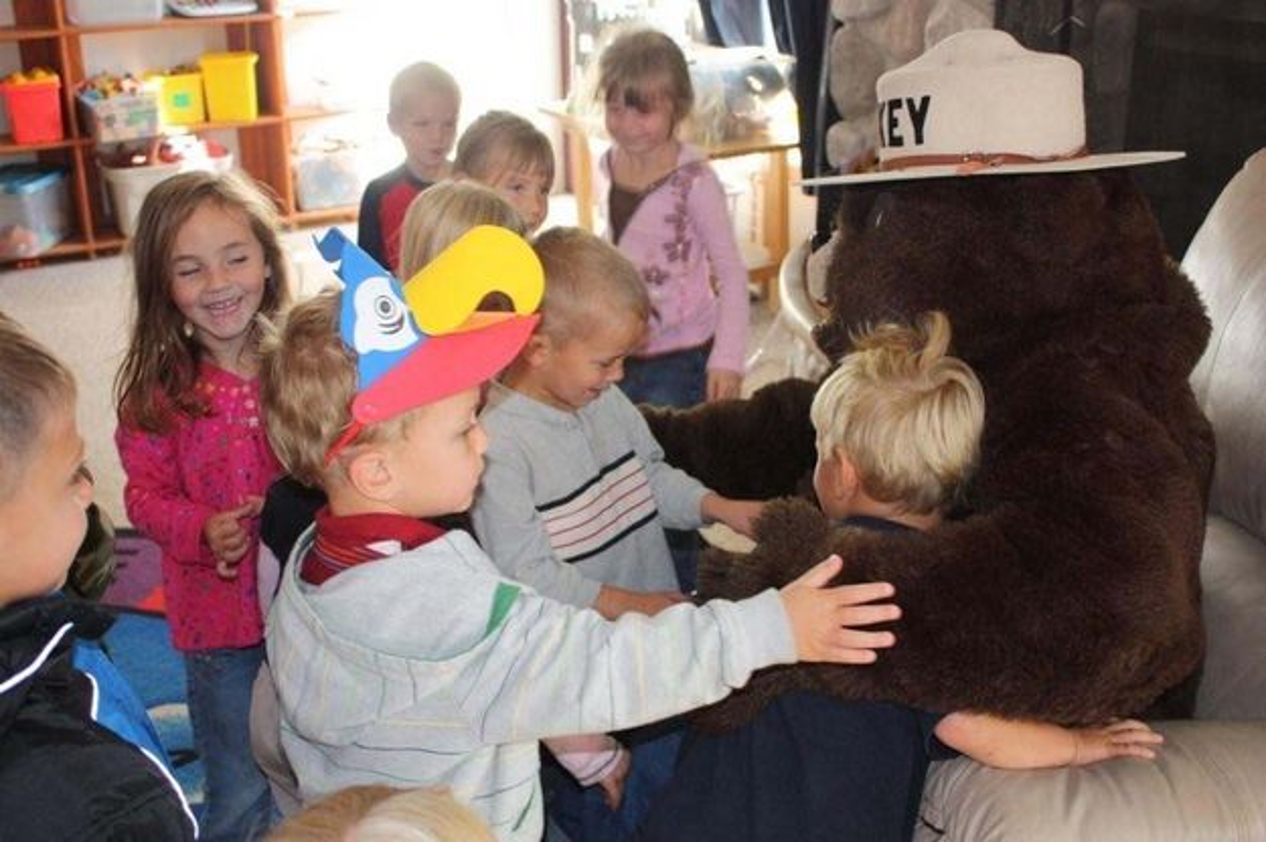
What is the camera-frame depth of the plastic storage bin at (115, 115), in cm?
520.3
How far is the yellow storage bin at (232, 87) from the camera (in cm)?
553.1
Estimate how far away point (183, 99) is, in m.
5.512
